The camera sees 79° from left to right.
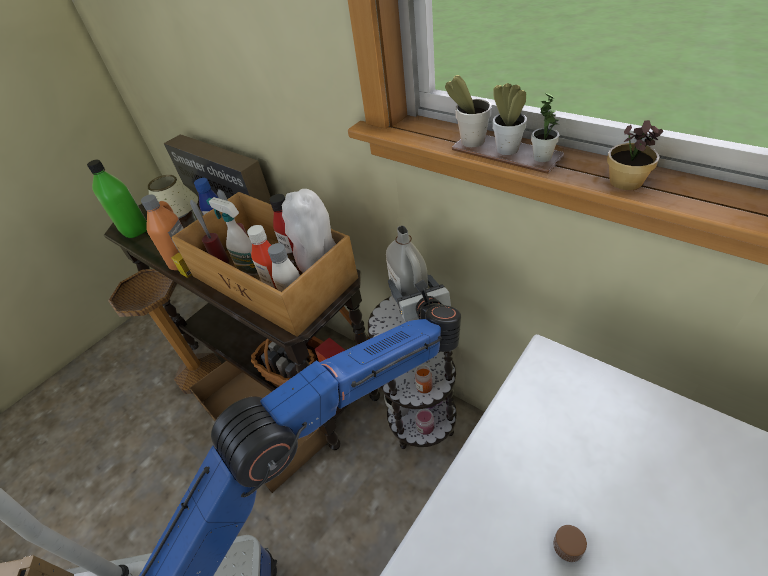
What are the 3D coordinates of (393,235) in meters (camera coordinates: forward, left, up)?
(1.531, -0.031, 0.172)

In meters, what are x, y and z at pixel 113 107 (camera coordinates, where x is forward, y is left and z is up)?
(2.096, 1.216, 0.812)

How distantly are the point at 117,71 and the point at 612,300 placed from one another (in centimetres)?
211.3

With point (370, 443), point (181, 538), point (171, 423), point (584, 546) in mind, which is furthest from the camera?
point (171, 423)

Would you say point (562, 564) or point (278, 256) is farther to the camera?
point (278, 256)

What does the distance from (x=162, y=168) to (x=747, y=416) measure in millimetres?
2500

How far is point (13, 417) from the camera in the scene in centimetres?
215.7

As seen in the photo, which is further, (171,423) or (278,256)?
(171,423)

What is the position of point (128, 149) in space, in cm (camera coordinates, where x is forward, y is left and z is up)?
(221.3, 121.3, 65.8)

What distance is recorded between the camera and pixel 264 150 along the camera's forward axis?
1.677 metres

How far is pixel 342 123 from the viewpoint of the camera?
1.344 meters

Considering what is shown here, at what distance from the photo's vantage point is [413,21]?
43.54 inches

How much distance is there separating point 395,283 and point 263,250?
1.237 ft

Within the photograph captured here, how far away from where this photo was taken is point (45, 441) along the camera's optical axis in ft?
6.711

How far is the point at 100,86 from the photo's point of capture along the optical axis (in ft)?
6.641

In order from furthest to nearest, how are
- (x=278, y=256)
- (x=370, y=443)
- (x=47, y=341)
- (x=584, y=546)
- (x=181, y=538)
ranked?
(x=47, y=341) > (x=370, y=443) > (x=278, y=256) > (x=181, y=538) > (x=584, y=546)

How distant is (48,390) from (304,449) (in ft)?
4.584

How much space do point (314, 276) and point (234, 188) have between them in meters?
0.682

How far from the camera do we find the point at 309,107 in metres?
1.387

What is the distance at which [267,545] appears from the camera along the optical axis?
1638mm

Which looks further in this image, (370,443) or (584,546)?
(370,443)

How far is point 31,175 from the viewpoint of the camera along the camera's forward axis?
1.939 meters

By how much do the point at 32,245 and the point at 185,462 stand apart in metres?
1.162
